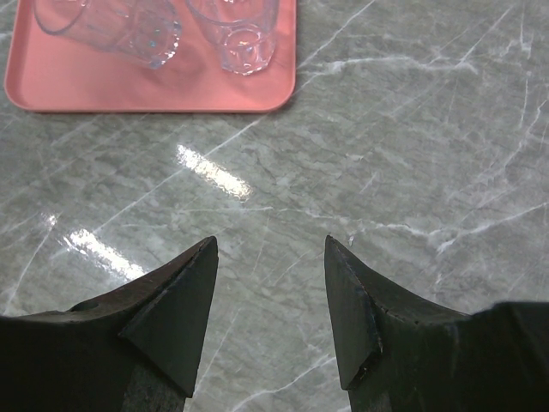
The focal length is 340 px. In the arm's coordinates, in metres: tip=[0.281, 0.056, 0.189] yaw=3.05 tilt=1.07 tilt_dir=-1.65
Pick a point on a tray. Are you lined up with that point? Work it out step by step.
Tray: pixel (54, 75)
Spot straight below the gripper: (282, 260)
Error right in the image ≈ -0.249 m
Error up in the image ≈ 0.198 m
Image right, in the arm's axes = (cos(yaw), sin(yaw)) = (cos(3.05), sin(3.05)) = (-0.996, 0.091)
Image up, in the arm's axes = (-sin(yaw), cos(yaw)) = (-0.091, -0.996)
Move = error right × image right + error up × image up = -0.249 × (-0.996, 0.091) + 0.198 × (-0.091, -0.996) = (0.230, -0.220) m
Target = tip + move = (0.281, 0.056) + (0.230, -0.220) = (0.511, -0.164) m
Distance to move = √(0.230² + (-0.220)²) = 0.318 m
Lined up (within 0.02 m)? 0.318 ≥ 0.02, so no
